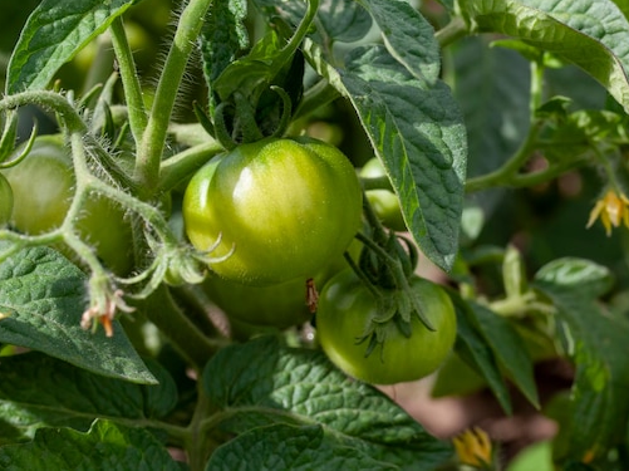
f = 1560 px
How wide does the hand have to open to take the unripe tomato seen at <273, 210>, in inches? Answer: 2.3
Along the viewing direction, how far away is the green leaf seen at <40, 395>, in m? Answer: 0.551
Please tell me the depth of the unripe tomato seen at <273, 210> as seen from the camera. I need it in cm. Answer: 49.6
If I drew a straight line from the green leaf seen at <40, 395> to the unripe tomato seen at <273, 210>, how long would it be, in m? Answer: 0.118
